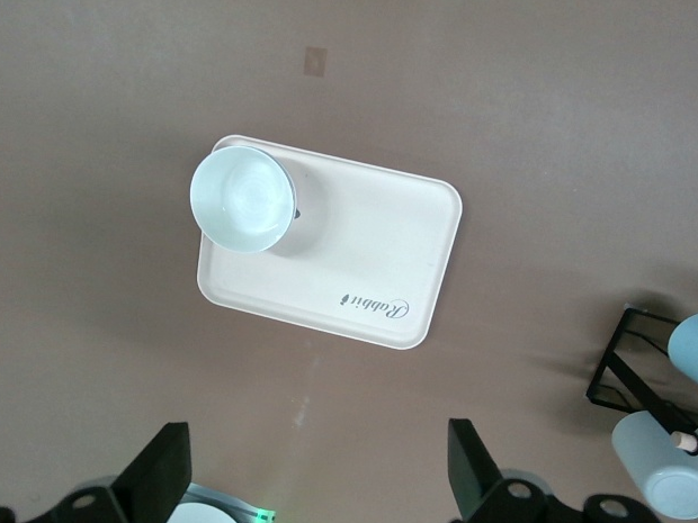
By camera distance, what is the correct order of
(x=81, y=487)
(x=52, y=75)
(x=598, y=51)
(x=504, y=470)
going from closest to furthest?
(x=598, y=51)
(x=52, y=75)
(x=504, y=470)
(x=81, y=487)

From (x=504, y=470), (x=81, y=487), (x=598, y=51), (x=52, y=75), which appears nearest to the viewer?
(x=598, y=51)

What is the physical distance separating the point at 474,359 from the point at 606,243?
20.9 cm

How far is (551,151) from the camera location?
0.483m

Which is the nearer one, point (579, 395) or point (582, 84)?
point (582, 84)

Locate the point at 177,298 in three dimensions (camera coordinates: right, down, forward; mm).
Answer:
(-232, 50, 589)

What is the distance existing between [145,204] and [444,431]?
49.8 centimetres

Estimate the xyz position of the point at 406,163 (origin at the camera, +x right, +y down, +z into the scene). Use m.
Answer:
(0.067, -0.113, 0.506)

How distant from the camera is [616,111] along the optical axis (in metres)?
0.464

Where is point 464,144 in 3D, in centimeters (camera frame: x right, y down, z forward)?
(13.0, -13.2, 49.2)

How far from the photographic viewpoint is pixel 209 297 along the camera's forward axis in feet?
1.906

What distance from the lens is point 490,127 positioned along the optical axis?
48.4cm

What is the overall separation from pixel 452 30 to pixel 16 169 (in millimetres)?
570

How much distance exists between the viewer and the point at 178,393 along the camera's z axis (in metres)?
0.630

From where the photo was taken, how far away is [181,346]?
0.609 meters

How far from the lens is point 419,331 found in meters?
0.557

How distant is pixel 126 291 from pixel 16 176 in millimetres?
205

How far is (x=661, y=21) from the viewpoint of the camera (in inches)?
17.23

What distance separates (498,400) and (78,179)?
0.620 metres

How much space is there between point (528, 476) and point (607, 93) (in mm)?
496

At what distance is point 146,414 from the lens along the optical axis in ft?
2.125

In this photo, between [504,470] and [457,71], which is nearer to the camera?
[457,71]
